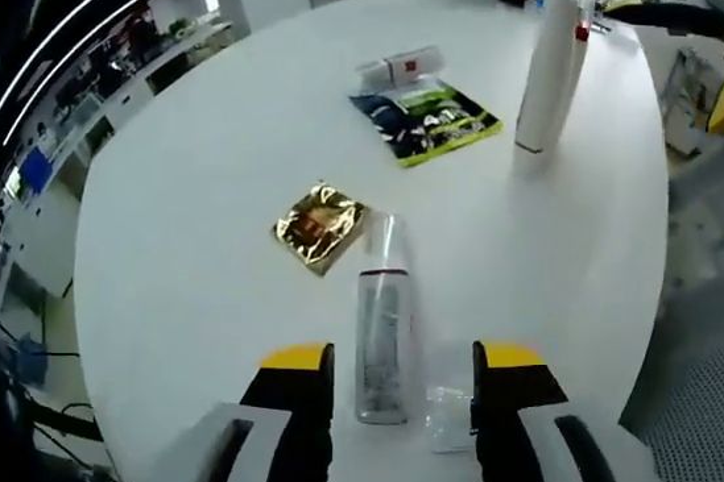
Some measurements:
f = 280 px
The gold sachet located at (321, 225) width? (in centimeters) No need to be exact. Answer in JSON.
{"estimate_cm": 6}
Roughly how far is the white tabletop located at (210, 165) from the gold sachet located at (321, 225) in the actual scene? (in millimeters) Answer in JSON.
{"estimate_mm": 195}
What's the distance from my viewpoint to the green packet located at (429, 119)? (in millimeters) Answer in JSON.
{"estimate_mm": 268}
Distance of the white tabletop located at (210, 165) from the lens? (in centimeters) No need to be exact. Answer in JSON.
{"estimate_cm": 28}
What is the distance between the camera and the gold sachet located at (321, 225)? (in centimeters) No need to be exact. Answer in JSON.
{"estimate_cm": 21}
